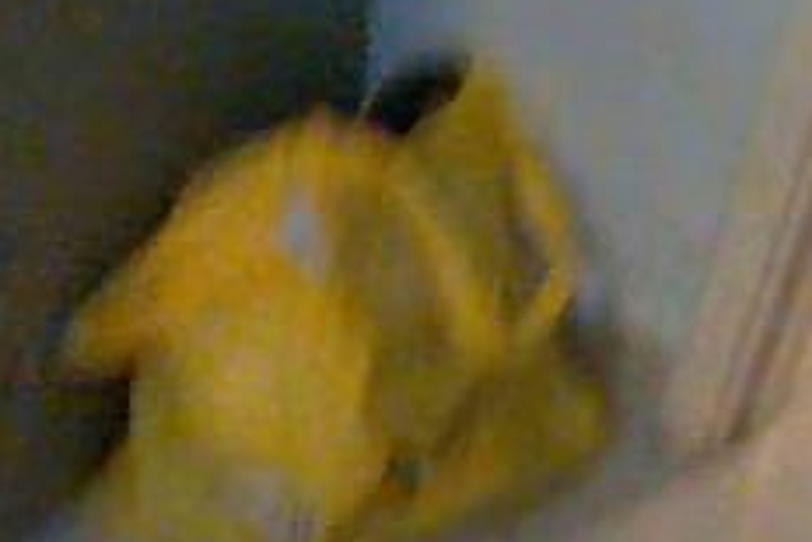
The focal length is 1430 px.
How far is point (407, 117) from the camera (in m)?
0.876
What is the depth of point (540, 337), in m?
0.865
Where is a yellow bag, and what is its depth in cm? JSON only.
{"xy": [348, 358], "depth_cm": 75.2}
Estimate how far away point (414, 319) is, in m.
0.790
